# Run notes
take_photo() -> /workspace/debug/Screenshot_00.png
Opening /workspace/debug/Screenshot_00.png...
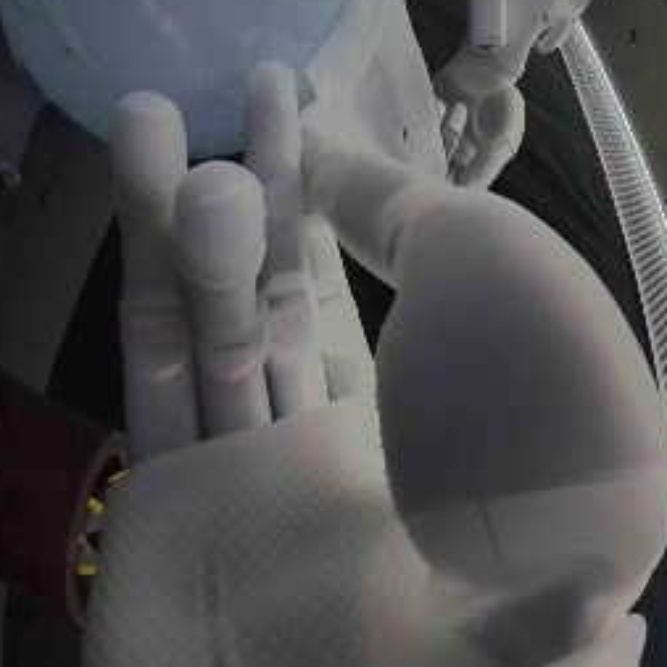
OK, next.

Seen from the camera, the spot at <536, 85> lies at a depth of 1322 millimeters.
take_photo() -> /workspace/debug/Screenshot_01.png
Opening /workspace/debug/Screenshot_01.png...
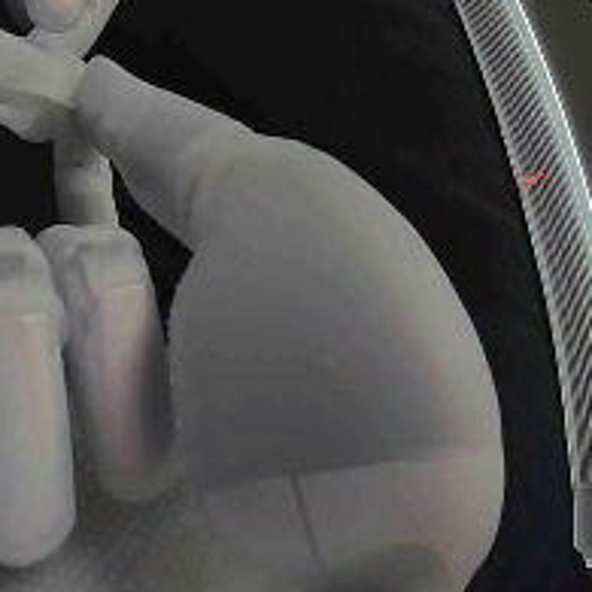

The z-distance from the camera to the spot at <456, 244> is 1157 millimeters.
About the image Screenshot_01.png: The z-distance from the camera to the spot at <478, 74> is 1422 millimeters.
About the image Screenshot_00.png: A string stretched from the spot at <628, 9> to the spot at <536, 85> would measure 808 millimeters.
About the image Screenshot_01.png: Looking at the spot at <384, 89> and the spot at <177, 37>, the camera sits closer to the spot at <177, 37>.
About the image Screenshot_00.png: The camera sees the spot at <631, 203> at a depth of 1228 millimeters.
